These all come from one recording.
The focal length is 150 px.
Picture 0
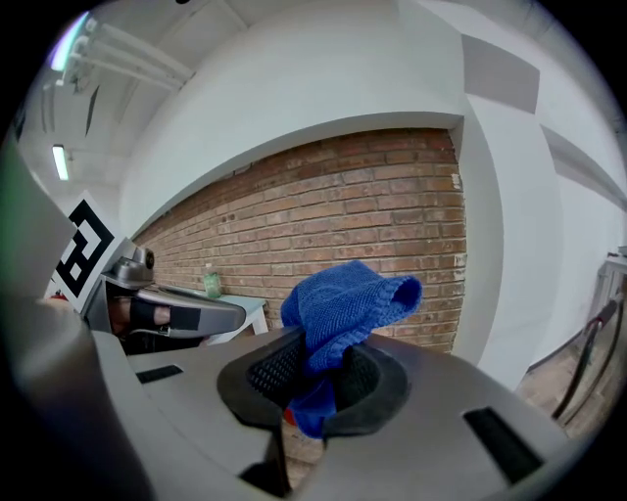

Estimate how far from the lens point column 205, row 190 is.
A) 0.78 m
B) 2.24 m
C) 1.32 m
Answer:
A) 0.78 m
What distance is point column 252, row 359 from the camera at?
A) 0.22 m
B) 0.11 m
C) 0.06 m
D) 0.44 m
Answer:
C) 0.06 m
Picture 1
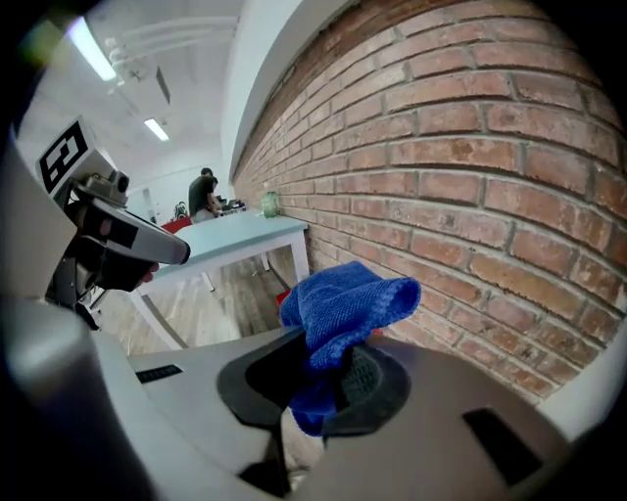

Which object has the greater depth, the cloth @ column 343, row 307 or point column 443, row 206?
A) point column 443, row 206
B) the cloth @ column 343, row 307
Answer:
A) point column 443, row 206
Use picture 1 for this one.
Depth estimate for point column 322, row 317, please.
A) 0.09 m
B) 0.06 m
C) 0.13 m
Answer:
A) 0.09 m
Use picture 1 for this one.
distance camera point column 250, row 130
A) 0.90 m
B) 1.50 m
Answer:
A) 0.90 m
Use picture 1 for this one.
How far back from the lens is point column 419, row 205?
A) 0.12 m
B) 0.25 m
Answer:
B) 0.25 m
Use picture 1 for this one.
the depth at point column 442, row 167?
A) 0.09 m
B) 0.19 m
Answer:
B) 0.19 m
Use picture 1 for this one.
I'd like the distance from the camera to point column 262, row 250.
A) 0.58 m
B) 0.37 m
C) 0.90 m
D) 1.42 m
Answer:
A) 0.58 m
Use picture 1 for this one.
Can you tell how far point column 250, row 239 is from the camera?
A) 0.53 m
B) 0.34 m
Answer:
A) 0.53 m
